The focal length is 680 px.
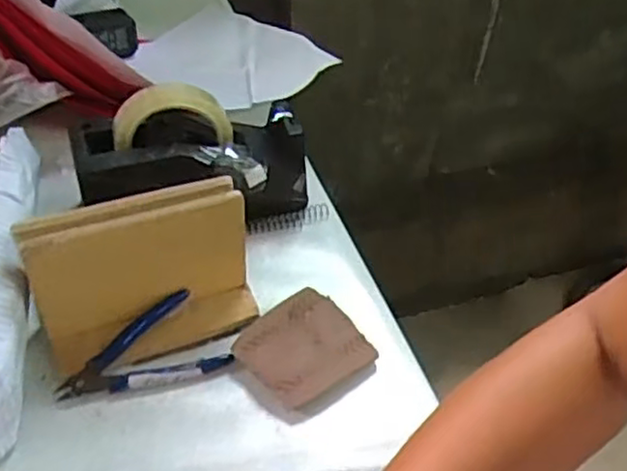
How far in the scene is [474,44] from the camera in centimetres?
135.7

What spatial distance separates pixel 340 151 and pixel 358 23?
269mm

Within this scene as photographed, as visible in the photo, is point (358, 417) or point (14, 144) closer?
point (358, 417)

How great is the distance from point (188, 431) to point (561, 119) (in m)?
1.426

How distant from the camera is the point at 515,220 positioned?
5.638 feet

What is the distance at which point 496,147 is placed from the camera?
162.2cm

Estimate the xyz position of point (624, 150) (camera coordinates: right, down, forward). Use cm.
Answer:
(85.2, -23.3, 179.7)

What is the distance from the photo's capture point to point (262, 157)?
2.067 feet

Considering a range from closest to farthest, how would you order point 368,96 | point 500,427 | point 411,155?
point 500,427 < point 368,96 < point 411,155

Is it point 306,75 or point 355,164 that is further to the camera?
point 355,164

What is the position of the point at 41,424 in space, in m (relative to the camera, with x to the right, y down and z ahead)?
(-0.195, 0.136, 0.508)

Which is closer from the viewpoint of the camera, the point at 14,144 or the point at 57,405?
the point at 57,405

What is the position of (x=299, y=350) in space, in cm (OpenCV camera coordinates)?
(-1.1, 9.0, 53.5)

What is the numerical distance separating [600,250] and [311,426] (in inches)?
64.29

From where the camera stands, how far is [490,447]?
28.7 cm

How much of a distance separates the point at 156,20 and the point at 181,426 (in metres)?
0.710

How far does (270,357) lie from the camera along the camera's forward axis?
1.758 ft

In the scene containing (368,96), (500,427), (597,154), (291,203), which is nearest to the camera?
(500,427)

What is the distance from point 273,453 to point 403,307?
3.880 ft

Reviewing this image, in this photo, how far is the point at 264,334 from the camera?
55.3 centimetres

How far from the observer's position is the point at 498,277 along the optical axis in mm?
1791

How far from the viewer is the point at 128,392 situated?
524 millimetres

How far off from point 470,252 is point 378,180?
39.4cm
